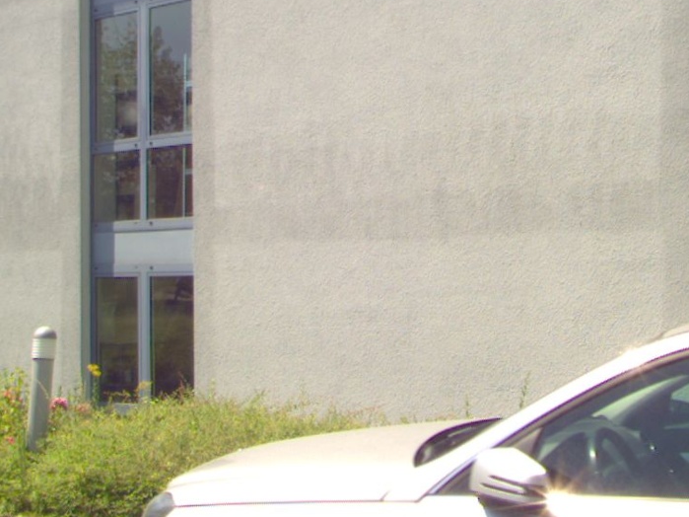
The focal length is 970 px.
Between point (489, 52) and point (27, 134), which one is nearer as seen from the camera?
point (489, 52)

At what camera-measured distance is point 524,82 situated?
30.2 ft

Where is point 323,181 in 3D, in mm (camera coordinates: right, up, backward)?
(-225, 796, -10421)

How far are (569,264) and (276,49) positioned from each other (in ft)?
13.4

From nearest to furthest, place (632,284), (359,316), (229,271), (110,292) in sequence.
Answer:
(632,284) < (359,316) < (229,271) < (110,292)

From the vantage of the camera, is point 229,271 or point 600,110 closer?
point 600,110

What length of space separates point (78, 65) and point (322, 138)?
396cm

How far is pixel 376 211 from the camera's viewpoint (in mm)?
10102

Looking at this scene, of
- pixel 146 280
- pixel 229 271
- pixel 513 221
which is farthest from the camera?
pixel 146 280

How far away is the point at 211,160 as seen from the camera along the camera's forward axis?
11263 mm

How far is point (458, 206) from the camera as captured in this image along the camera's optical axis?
959 centimetres

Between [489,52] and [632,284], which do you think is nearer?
[632,284]

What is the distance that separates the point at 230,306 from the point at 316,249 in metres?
1.36

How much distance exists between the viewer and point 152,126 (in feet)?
39.5

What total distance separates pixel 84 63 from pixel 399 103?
15.6ft

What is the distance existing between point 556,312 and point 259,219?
3.60 m

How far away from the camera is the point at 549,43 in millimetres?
9088

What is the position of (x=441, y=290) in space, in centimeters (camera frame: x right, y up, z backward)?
(97, -31, -967)

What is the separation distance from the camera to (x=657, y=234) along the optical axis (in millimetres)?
8525

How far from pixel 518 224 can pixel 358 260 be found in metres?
1.84

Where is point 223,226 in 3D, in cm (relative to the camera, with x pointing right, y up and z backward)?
(-140, 36, -1118)

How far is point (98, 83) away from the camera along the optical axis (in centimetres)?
1254

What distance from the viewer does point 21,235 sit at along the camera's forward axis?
42.6ft
